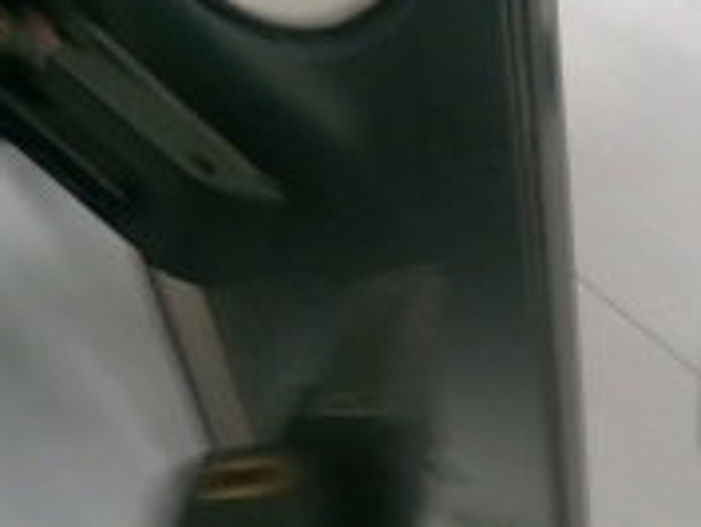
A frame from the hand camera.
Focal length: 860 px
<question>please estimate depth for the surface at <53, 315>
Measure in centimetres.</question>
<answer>I'd say 30 centimetres.</answer>
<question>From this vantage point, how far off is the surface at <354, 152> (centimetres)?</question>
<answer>The surface at <354, 152> sits about 14 centimetres away.</answer>
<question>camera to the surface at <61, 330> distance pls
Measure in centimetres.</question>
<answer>The surface at <61, 330> sits about 29 centimetres away.</answer>
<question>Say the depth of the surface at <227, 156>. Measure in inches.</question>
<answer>That's 5 inches.</answer>
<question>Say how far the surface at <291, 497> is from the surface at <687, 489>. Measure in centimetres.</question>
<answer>roughly 15 centimetres</answer>
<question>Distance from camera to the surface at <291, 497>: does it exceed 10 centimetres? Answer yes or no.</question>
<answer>No</answer>
